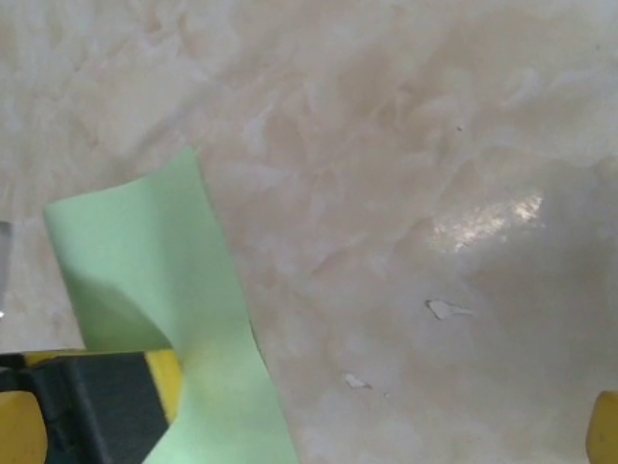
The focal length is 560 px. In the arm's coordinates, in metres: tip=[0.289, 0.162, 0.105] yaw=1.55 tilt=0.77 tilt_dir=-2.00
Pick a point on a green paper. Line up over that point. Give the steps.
Green paper: pixel (141, 253)
Going straight down, the gripper lands at: (530, 287)
Offset right in the picture ≈ -0.206 m
Offset up in the picture ≈ -0.022 m, after correcting for the viewing angle (in raw pixels, the point is above the landing spot)
Picture right, in the arm's axes = (cos(yaw), sin(yaw)) = (cos(1.55), sin(1.55)) = (0.021, 1.000)
Picture up, in the arm's axes = (-sin(yaw), cos(yaw)) = (-1.000, 0.021)
Move = offset right × picture right + offset up × picture up = -0.206 × (0.021, 1.000) + (-0.022) × (-1.000, 0.021) = (0.018, -0.206) m
New position = tip + move = (0.289, 0.162) + (0.018, -0.206) = (0.307, -0.044) m
Length of the move = √(0.018² + (-0.206)²) = 0.207 m
Already lined up (within 0.02 m)? 0.207 ≥ 0.02, so no
